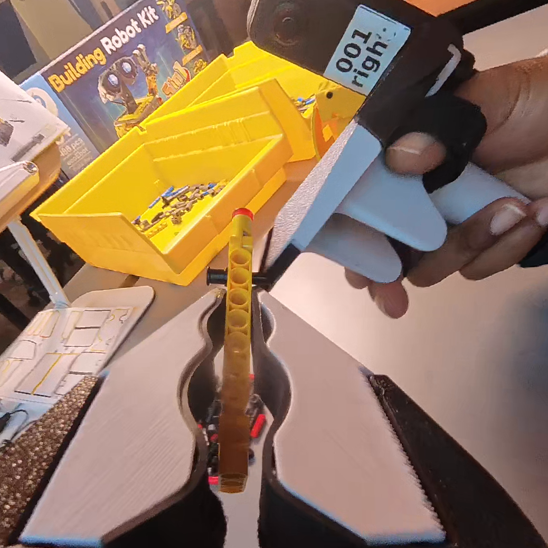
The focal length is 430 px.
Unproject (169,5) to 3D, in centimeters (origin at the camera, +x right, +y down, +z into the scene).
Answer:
(-16.2, -39.1, 70.1)

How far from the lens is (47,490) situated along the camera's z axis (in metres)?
0.06

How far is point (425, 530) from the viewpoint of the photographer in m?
0.06

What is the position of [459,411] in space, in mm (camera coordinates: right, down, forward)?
(95, 73, 218)

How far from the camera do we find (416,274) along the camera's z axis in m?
0.23

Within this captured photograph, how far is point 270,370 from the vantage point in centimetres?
10.4

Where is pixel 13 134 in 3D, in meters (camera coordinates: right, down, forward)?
(-0.251, -0.129, 0.416)

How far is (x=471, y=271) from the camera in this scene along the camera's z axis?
0.22m

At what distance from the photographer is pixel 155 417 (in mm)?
80

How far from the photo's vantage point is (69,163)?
2.060 ft

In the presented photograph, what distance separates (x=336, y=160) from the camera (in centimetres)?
16.5

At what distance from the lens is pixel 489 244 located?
20.9cm
